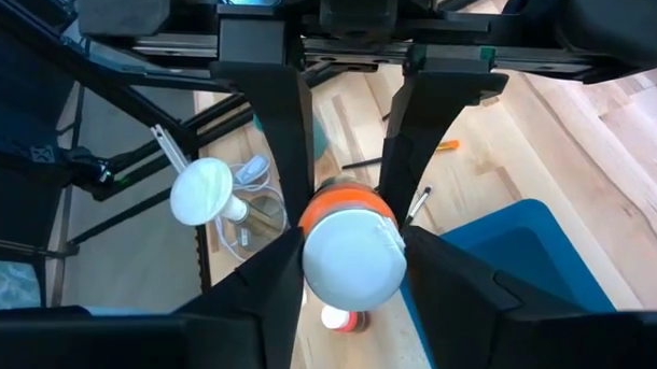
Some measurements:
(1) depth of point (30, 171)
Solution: Along the camera's viewing axis, point (30, 171) is 674 millimetres out.
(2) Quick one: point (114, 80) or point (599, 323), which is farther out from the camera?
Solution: In terms of distance to the camera, between point (599, 323) and point (114, 80) the larger belongs to point (114, 80).
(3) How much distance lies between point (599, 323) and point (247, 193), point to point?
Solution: A string stretched from point (599, 323) to point (247, 193) would measure 612 millimetres.
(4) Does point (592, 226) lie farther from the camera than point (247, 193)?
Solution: no
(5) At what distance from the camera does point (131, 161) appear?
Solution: Point (131, 161) sits 781 millimetres from the camera.
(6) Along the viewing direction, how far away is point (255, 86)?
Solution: Measured from the camera, point (255, 86) is 114 millimetres away.
